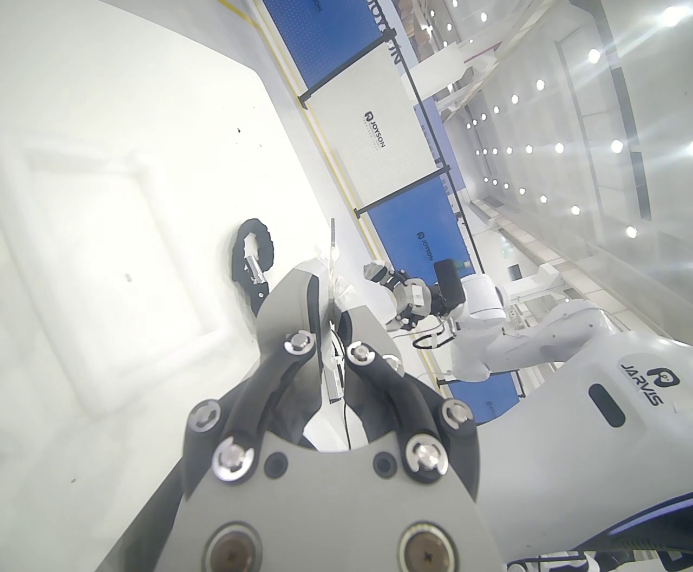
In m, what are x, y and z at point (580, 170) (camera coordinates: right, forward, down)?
(4.274, 4.235, -2.018)

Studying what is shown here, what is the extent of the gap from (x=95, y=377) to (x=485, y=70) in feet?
22.224

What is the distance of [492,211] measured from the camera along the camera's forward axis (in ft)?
20.217

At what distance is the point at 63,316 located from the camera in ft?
0.706

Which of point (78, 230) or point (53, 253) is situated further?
point (78, 230)

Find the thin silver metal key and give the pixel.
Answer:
(332, 239)

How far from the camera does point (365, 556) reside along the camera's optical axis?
0.044m

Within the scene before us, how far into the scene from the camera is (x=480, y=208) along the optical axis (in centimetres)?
622.9

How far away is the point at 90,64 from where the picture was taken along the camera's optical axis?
0.987 ft

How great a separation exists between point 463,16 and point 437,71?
1.351 metres

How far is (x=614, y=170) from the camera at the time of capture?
362.5cm

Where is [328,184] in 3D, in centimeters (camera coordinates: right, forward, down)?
(-8.7, 293.7, -115.2)

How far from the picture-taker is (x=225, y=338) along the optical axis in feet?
1.238

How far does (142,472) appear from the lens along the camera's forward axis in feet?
0.785

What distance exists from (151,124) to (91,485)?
45.0 cm

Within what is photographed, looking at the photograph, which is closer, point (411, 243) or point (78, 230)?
point (78, 230)

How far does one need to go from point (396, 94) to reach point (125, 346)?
3.071 m

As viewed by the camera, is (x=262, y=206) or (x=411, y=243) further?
(x=411, y=243)
